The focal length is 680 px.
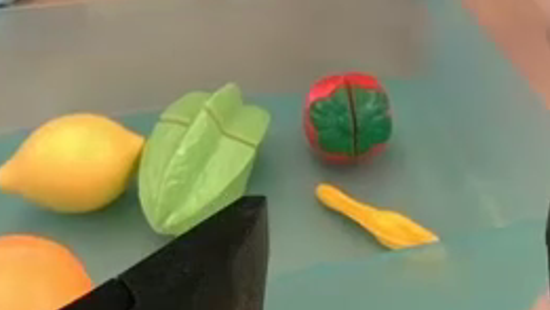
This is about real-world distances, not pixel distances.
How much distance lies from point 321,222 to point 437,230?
0.172 feet

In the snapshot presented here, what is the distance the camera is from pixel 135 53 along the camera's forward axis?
358 millimetres

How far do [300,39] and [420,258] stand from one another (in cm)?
18.5

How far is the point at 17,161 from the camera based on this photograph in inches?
11.95

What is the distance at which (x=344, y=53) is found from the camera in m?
0.385

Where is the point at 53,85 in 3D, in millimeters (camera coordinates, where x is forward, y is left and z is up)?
(357, 111, 36)

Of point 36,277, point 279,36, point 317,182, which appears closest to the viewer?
point 36,277

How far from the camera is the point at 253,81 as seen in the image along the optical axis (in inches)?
15.12

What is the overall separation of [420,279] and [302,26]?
0.599ft

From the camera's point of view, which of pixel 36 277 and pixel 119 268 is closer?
pixel 36 277

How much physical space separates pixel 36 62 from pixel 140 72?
0.164 feet

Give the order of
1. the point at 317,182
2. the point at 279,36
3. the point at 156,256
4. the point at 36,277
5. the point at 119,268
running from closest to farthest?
the point at 156,256 → the point at 36,277 → the point at 119,268 → the point at 317,182 → the point at 279,36

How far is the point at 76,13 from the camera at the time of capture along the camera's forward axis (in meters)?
0.337

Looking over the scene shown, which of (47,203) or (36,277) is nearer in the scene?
(36,277)

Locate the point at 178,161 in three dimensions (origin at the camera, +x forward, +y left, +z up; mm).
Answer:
(295, 40, -2)

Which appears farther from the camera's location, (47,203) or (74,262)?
(47,203)

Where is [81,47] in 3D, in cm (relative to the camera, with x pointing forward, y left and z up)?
(34.8, 9.5, 5.4)

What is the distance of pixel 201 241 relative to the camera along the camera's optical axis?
0.088m

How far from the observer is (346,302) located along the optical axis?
230 mm

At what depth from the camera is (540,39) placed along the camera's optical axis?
1.371 feet

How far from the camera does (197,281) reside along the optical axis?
7.6 centimetres

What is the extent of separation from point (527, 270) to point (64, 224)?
0.654 ft

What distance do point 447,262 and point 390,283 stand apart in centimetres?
2.0
